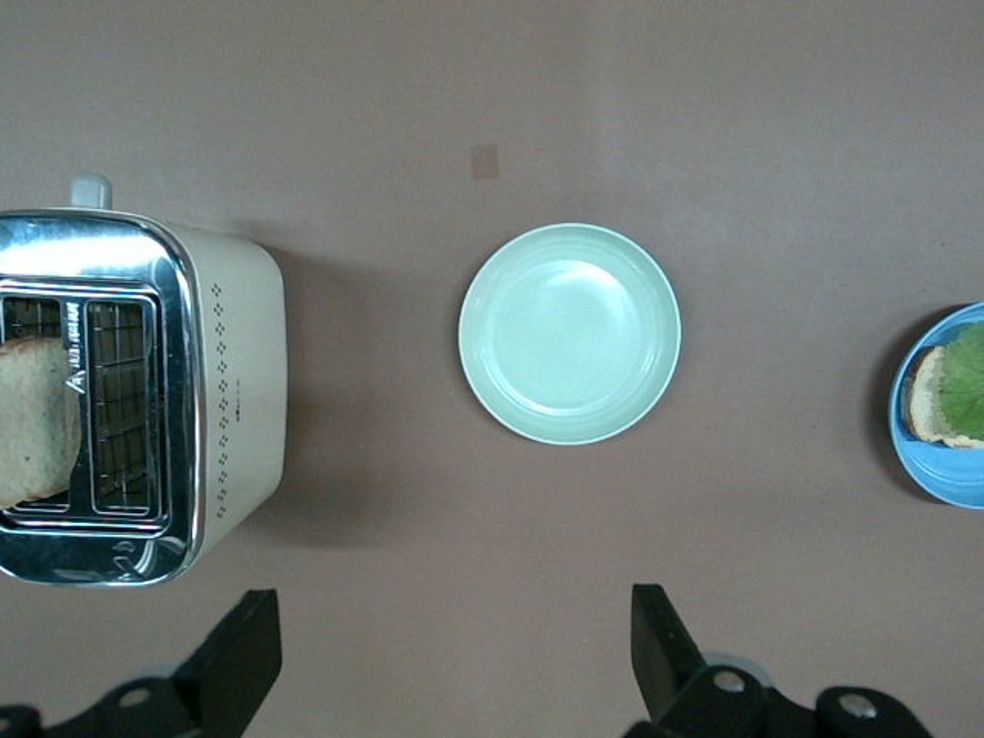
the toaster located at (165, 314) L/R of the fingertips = left
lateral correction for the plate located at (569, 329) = right
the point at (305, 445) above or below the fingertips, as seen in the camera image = above
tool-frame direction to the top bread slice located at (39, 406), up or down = up
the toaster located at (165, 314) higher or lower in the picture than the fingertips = higher
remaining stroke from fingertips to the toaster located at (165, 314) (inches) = 8.4
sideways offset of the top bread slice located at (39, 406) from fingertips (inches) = left 11.0
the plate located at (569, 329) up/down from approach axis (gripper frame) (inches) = up 2.8
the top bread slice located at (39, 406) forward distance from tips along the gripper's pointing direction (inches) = 8.3
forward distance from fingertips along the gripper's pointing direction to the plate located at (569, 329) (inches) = 15.4
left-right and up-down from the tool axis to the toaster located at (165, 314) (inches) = left 7.8, up 3.2
